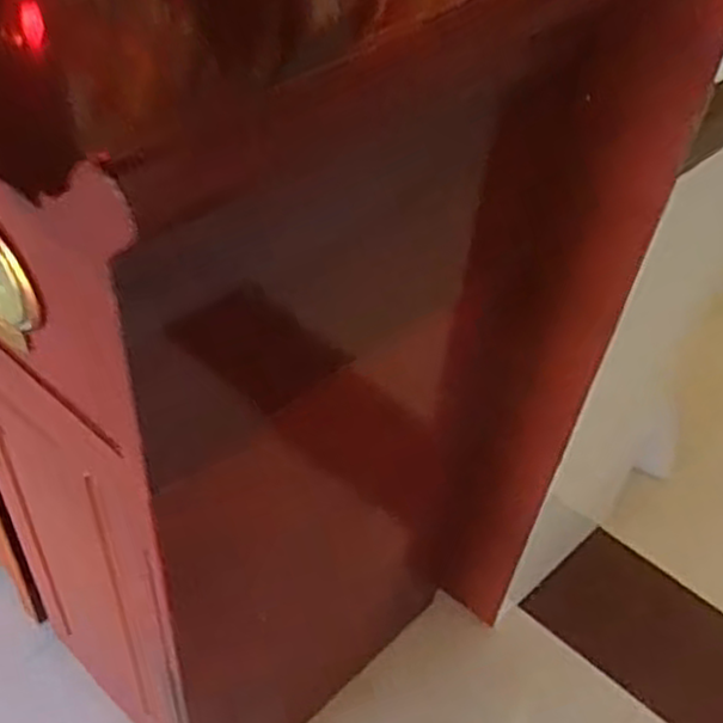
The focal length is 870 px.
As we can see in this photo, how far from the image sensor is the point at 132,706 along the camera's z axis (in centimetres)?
125.6

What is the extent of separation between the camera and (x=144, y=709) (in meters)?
1.247

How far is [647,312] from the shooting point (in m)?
1.444

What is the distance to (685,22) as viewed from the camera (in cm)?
85.7

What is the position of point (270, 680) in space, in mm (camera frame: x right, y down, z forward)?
(-143, 507, 1299)

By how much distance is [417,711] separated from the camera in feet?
4.770

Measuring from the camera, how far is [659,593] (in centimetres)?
171.5

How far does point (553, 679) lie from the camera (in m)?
1.492

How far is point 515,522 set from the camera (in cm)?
141.3

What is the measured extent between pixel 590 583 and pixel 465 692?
1.198 ft

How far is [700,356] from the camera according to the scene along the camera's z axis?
2426 mm

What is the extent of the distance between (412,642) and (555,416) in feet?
1.714

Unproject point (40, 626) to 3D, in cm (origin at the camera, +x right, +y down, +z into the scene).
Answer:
(-56.6, 47.1, 144.1)

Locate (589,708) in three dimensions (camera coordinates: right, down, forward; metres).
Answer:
(0.396, 0.610, 1.466)

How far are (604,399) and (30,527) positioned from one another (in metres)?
0.989
